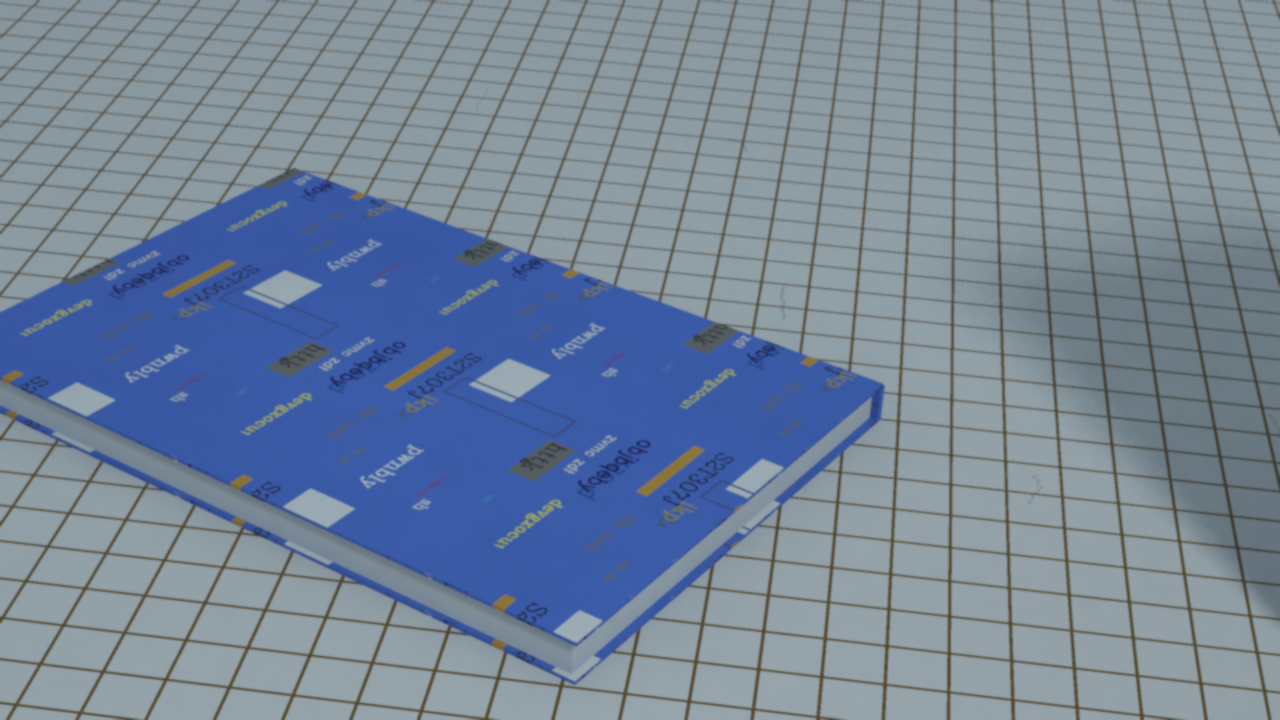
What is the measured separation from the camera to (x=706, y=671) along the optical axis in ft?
1.51

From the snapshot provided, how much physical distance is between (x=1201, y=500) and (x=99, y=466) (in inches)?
10.38

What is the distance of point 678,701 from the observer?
45.1 centimetres

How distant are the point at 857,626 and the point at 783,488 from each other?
0.05 m

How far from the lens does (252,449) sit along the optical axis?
0.51m

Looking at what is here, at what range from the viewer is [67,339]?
0.54 metres

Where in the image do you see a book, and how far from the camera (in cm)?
[430,411], 52.3 cm

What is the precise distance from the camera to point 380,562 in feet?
1.56

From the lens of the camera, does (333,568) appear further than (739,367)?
No

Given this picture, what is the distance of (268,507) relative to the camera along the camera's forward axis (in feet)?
1.61

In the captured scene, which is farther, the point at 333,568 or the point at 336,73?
the point at 336,73

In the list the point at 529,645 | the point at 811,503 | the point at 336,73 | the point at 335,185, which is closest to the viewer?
the point at 529,645

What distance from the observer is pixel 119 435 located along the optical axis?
1.679 feet

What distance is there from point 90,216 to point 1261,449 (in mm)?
330

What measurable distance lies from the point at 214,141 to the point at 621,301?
169mm

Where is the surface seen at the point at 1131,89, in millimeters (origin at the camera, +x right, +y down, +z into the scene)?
(168, -93, 746)

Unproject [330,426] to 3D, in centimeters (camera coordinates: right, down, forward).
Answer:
(-7.3, 1.6, 51.5)

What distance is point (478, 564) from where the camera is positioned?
470 millimetres
